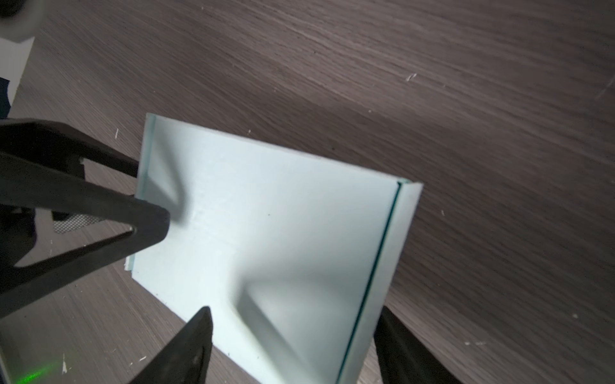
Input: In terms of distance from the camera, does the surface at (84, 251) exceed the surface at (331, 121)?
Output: No.
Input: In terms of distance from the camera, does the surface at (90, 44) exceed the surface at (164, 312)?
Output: Yes.
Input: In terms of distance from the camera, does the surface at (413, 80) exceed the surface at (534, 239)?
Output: Yes.
